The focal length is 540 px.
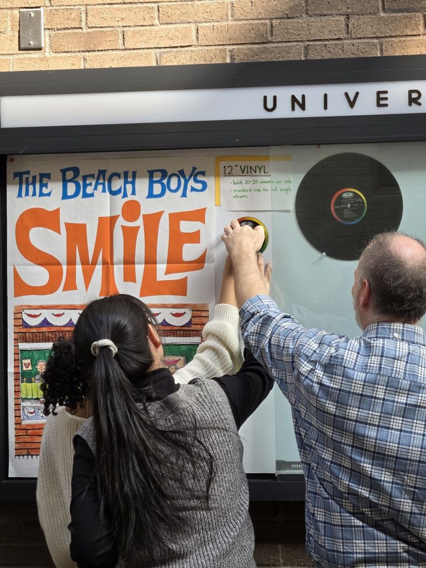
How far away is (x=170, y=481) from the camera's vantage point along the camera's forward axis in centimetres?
140

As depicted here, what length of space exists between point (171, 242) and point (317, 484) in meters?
1.36

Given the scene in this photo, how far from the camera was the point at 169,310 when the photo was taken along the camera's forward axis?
2.56 metres

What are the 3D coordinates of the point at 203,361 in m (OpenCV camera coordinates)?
(-0.04, 0.29, 2.01)

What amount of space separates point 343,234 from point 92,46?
1511 millimetres

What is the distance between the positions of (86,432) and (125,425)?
15 centimetres

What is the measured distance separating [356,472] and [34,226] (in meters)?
1.87

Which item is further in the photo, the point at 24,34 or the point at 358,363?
the point at 24,34

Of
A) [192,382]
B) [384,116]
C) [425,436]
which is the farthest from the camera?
[384,116]

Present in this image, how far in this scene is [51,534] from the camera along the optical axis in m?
1.72

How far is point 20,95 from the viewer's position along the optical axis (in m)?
2.51

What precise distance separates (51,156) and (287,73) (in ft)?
3.85

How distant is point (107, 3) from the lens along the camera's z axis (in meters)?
2.59

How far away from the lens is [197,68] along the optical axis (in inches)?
96.3

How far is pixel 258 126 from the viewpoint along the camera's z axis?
242 centimetres

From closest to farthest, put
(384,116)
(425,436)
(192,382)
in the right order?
(425,436) < (192,382) < (384,116)

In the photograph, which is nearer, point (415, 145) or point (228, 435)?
point (228, 435)

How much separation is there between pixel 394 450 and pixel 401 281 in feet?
1.51

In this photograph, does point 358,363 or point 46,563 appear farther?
point 46,563

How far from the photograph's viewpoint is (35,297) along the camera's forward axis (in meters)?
2.59

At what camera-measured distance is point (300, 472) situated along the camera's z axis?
2502 millimetres

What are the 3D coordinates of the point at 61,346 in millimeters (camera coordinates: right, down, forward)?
(-529, 219, 1869)

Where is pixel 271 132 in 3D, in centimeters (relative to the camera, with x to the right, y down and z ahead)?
(26, -68, 241)
